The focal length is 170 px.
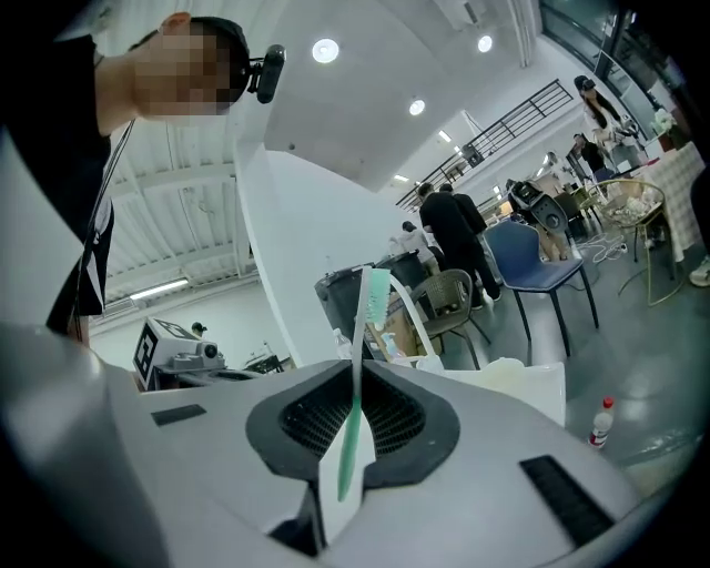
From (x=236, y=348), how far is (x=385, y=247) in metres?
3.72

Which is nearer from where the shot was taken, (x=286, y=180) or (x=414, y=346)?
(x=414, y=346)

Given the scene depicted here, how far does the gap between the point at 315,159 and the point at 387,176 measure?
3230 millimetres

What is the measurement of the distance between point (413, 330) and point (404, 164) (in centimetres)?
716.3

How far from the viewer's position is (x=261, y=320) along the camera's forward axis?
356.2cm

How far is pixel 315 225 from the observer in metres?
1.94

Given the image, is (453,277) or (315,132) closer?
(453,277)

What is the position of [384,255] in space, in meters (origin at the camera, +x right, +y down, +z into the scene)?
(0.444, -0.373, 2.610)

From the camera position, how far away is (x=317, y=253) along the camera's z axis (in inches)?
69.69

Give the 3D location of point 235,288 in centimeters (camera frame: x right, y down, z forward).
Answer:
(-290.9, 23.7, 352.4)

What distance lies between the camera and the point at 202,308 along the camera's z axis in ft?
9.75

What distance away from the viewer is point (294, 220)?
1.77m

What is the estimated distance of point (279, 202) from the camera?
1.03 metres

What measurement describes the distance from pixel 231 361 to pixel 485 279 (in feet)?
15.42

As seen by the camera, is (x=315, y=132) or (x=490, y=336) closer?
(x=490, y=336)

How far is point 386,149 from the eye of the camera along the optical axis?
16.956 ft

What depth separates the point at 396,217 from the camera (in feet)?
11.70

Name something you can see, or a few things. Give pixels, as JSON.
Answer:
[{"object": "toothbrush", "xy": [365, 317]}]
